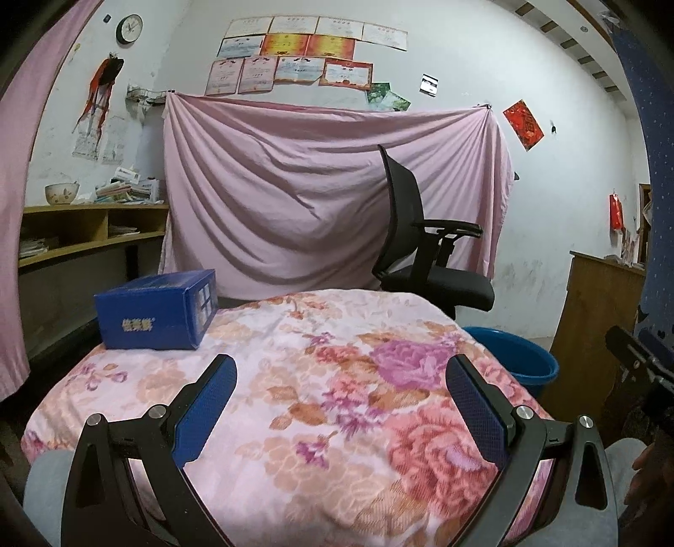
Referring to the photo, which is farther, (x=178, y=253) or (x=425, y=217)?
(x=425, y=217)

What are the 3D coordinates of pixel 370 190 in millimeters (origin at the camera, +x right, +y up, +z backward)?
(160, 458, -1209)

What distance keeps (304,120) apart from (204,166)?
1.769 ft

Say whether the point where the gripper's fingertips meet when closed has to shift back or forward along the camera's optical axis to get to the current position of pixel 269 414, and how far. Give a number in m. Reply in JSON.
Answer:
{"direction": "forward", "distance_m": 0.073}

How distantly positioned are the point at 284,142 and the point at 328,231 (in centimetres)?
50.0

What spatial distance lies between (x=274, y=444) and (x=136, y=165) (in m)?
1.64

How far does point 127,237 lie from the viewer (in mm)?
794

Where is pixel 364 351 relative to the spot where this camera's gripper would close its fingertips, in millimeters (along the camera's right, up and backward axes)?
(33, -52, -190)

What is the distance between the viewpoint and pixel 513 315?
1.54 meters

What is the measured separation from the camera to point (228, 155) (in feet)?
3.52

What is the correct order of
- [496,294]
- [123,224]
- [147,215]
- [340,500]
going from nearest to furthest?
1. [340,500]
2. [123,224]
3. [147,215]
4. [496,294]

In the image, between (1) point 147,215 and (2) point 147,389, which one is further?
(1) point 147,215

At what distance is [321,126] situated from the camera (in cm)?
108.6

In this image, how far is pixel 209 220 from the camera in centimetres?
111.1

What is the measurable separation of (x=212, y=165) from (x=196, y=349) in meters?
1.11

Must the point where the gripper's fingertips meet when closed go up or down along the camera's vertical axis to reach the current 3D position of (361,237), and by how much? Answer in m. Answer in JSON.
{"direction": "up", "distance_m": 0.261}

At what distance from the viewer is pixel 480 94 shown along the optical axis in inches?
45.37

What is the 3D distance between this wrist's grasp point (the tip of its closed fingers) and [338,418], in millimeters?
113

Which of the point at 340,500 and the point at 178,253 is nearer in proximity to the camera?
the point at 340,500

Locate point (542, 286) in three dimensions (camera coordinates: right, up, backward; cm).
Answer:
(155.3, -2.0, -151.6)

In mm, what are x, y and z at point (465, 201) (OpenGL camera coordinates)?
(717, 463, -1280)

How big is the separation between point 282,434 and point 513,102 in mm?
2153

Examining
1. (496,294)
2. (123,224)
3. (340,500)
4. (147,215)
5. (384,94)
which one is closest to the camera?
(340,500)

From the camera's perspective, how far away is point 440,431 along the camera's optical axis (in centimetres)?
18.5

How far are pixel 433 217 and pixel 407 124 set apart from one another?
0.53 m

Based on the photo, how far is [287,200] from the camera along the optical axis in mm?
1166

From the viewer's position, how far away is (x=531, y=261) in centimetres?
145.5
